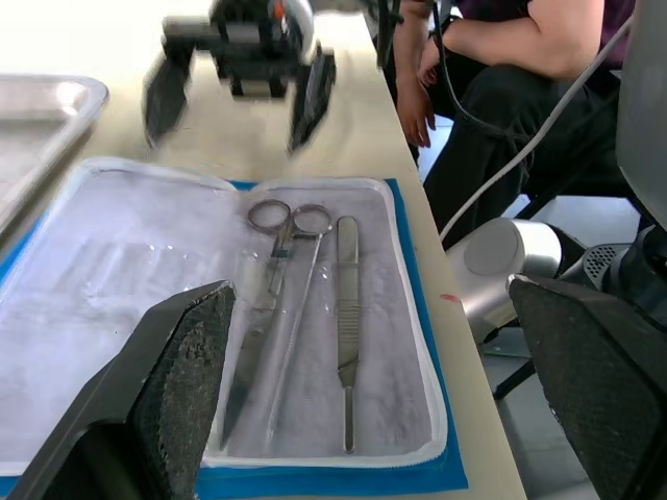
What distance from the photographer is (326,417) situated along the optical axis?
143 millimetres

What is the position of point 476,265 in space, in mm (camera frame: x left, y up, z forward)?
(-144, -17, 417)

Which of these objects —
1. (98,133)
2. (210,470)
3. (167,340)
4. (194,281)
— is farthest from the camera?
(98,133)

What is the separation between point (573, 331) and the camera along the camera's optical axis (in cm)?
7.6

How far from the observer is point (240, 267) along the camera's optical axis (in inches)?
7.58

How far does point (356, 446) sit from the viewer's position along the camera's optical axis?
13.5 cm

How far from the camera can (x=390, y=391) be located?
0.493ft

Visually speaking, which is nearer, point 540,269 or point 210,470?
point 210,470

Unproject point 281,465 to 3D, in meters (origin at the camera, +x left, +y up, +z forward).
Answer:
(0.017, -0.070, 0.131)

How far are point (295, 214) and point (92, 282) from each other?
0.329 feet

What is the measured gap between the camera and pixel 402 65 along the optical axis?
80.6 cm

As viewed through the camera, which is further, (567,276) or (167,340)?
(567,276)

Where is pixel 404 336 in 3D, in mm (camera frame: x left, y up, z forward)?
(-29, -36, 167)

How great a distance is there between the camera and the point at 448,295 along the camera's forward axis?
190 millimetres

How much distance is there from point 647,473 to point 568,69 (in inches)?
29.37

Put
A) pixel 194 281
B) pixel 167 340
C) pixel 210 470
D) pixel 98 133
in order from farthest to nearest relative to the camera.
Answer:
pixel 98 133
pixel 194 281
pixel 210 470
pixel 167 340

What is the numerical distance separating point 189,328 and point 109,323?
108mm

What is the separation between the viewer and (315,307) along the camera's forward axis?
0.582 ft

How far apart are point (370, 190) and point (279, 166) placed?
65 millimetres

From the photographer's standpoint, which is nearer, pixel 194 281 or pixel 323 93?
pixel 194 281

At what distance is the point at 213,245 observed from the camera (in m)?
0.203

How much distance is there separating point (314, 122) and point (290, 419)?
0.155 m

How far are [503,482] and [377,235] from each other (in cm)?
11.8
